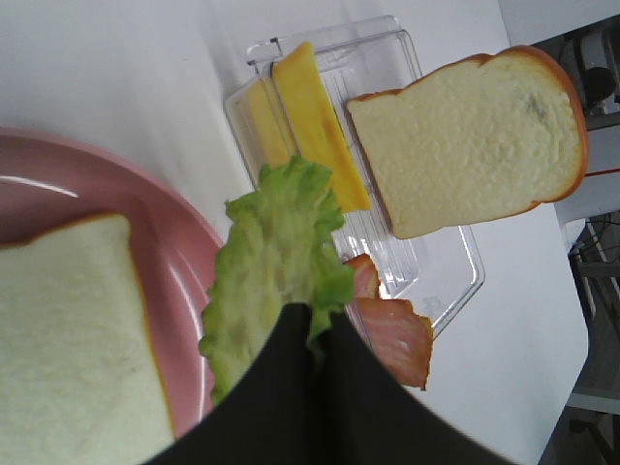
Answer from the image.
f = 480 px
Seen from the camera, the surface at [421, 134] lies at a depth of 31.0 centimetres.
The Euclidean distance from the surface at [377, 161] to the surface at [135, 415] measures 22.2 centimetres.
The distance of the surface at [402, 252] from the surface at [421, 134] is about 9.9 centimetres.
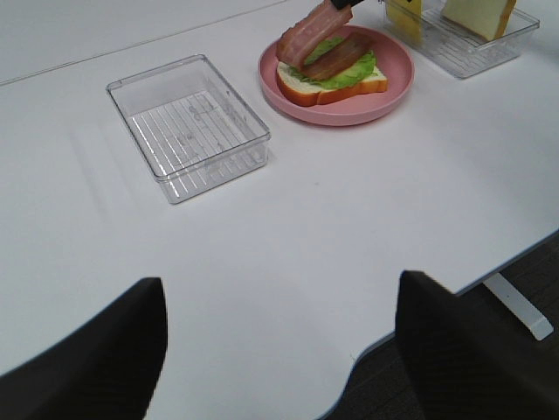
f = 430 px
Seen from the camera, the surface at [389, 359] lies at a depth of 108.1 centimetres.
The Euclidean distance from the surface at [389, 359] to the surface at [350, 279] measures 78.4 centimetres.
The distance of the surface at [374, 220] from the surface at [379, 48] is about 29.6 centimetres.
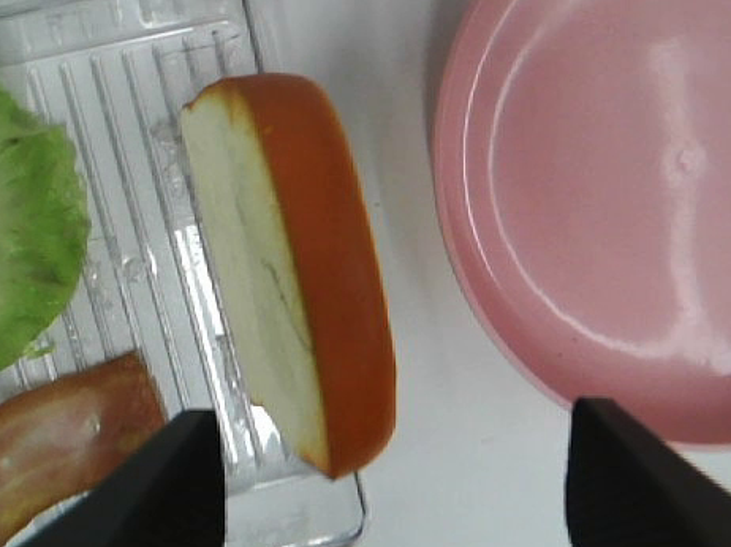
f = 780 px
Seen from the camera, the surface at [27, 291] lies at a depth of 28.1 centimetres.
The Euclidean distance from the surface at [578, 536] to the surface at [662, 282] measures 20.9 centimetres.
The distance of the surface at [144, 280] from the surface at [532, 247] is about 14.7 centimetres.
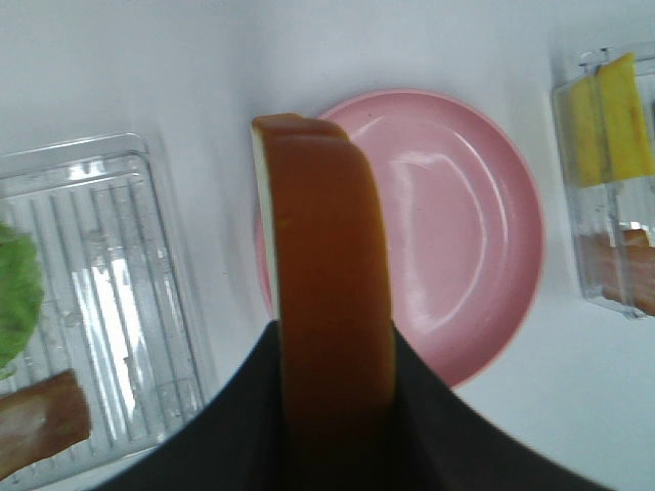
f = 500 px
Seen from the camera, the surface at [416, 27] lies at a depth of 37.4 centimetres.
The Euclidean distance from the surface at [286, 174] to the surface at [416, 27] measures 32.9 centimetres.
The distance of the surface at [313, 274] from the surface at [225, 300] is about 27.1 centimetres.
